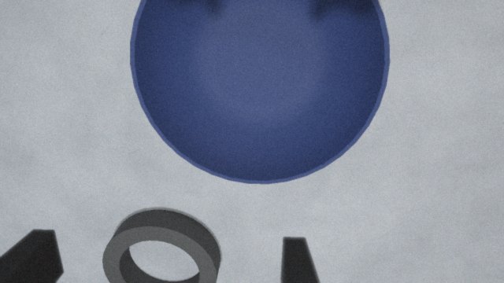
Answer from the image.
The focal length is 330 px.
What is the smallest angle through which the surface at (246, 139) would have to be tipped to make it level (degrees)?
38 degrees

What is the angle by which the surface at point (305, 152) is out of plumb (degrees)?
35 degrees

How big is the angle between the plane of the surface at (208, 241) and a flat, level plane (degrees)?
90 degrees

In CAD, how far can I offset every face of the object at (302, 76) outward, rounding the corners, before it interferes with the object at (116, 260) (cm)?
8cm

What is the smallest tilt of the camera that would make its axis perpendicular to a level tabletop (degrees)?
25 degrees

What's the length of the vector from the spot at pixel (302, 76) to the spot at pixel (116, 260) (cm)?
23cm

